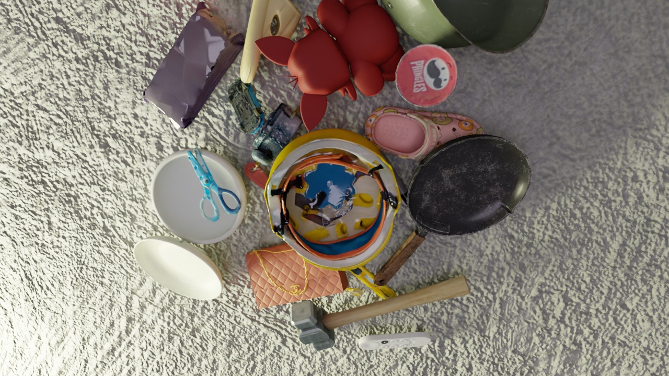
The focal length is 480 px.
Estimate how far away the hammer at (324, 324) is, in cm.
87.3
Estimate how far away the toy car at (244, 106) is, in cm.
81.7
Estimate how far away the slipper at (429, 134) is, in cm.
77.7
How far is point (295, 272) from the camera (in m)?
0.86
